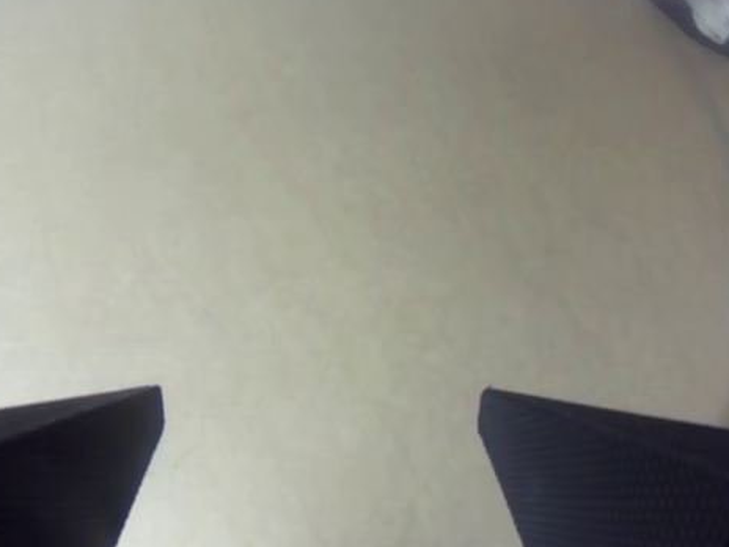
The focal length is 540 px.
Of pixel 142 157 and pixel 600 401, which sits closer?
pixel 142 157

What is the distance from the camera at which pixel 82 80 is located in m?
0.296

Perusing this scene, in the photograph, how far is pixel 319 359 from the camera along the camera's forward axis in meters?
0.302

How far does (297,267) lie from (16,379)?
17.2cm

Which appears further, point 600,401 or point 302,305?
point 600,401

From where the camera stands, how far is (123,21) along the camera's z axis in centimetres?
31.8

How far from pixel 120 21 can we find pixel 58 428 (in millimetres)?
342

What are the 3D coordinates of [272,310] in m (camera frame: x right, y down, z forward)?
(-0.051, 0.021, 0.300)

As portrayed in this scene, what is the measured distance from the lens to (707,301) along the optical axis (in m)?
0.445

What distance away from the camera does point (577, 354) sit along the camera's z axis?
368 mm

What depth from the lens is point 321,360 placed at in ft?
0.992

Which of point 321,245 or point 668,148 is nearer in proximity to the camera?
point 321,245

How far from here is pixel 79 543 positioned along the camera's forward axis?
69 millimetres

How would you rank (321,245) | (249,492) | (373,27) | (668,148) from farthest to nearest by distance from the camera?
(668,148), (373,27), (321,245), (249,492)

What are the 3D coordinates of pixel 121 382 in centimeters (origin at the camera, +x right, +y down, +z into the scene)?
(-12.6, 5.8, 26.0)

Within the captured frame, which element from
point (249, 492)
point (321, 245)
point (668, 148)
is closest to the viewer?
point (249, 492)

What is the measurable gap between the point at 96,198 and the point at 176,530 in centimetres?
19.0

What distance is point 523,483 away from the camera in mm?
95

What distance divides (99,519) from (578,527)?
7.9 cm

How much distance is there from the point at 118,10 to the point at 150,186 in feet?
0.472

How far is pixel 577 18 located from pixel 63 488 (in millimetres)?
596

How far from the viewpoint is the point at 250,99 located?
333mm

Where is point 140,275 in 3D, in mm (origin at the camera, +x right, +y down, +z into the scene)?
(-122, 2, 279)
